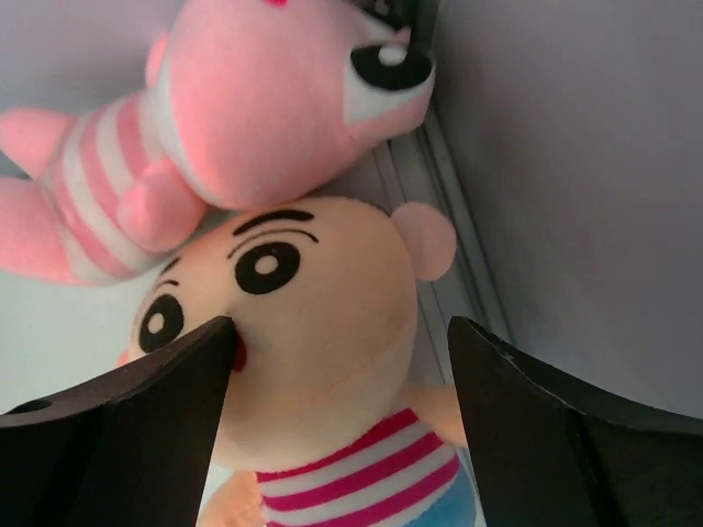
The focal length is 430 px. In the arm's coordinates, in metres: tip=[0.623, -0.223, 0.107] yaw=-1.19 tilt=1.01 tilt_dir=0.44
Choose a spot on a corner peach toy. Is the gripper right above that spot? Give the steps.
Corner peach toy: at (308, 329)
Where the gripper would land: (340, 325)
Error right in the picture ≈ -0.009 m
Error up in the picture ≈ -0.002 m
Picture right, in the arm's axes = (cos(yaw), sin(yaw)) = (cos(-1.19), sin(-1.19)) = (0.372, -0.928)
Picture up, in the arm's axes = (-sin(yaw), cos(yaw)) = (0.928, 0.372)
Move = error right × picture right + error up × picture up = -0.009 × (0.372, -0.928) + (-0.002) × (0.928, 0.372) = (-0.005, 0.008) m
Target = tip + move = (0.623, -0.223) + (-0.005, 0.008) = (0.618, -0.215) m
Length of the move = √((-0.005)² + 0.008²) = 0.009 m
Lined up (within 0.02 m)? 0.009 < 0.02, so yes
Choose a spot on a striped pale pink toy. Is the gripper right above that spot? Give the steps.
Striped pale pink toy: at (242, 121)
Where the gripper would land: (340, 325)
Error right in the picture ≈ -0.031 m
Error up in the picture ≈ 0.067 m
Picture right, in the arm's axes = (cos(yaw), sin(yaw)) = (cos(-1.19), sin(-1.19)) = (0.372, -0.928)
Picture up, in the arm's axes = (-sin(yaw), cos(yaw)) = (0.928, 0.372)
Move = error right × picture right + error up × picture up = -0.031 × (0.372, -0.928) + 0.067 × (0.928, 0.372) = (0.051, 0.054) m
Target = tip + move = (0.623, -0.223) + (0.051, 0.054) = (0.674, -0.169) m
Length of the move = √(0.051² + 0.054²) = 0.074 m
Lined up (within 0.02 m)? 0.074 ≥ 0.02, so no
